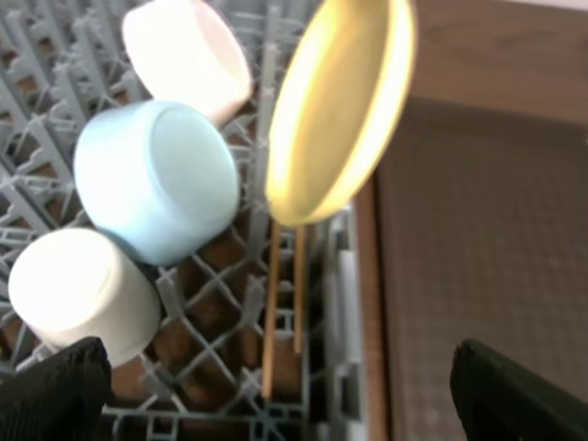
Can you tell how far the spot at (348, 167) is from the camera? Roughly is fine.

223 millimetres.

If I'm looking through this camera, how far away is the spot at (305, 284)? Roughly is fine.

317 millimetres.

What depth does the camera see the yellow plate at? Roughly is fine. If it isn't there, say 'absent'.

300 millimetres.

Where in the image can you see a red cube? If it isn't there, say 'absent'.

absent

